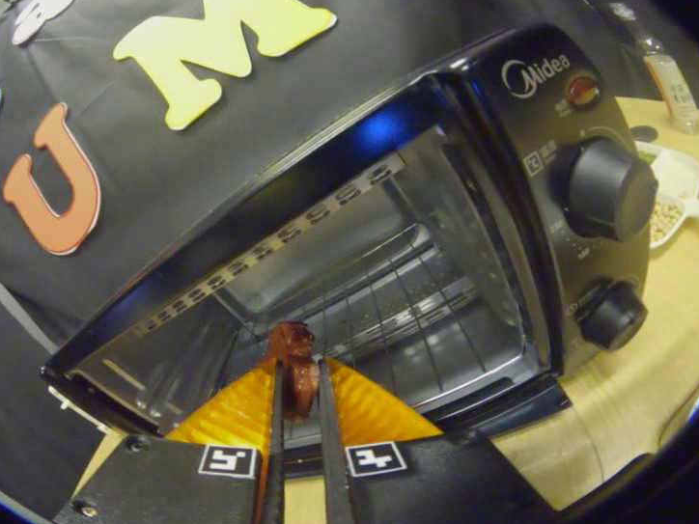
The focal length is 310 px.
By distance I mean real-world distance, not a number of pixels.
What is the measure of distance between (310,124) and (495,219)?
0.403 metres

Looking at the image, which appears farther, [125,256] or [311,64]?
[125,256]

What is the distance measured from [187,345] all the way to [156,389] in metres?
0.065

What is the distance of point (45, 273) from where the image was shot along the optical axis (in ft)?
1.493

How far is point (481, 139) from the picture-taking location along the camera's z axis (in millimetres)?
78

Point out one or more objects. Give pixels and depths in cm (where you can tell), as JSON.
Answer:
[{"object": "small reddish lamp", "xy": [581, 92]}, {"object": "table", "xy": [686, 312]}, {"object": "toaster oven", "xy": [369, 244], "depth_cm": 30.2}, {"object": "wire rack", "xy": [393, 296]}]

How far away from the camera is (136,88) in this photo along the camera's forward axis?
14.02 inches

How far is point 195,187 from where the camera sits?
442 millimetres

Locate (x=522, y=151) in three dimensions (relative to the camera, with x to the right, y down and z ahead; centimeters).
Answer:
(5.0, -3.3, 7.2)

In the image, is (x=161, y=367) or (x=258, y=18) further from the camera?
(x=258, y=18)

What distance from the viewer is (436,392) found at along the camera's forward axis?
0.538 ft

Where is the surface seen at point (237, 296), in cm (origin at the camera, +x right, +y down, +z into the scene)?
(-12.3, 4.6, 32.7)

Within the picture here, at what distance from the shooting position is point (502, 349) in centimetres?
16.1

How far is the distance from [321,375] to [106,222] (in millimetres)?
552

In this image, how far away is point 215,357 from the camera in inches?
10.59

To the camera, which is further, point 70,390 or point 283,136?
point 283,136

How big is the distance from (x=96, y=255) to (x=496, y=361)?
658mm

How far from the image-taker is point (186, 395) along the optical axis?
20.8 cm
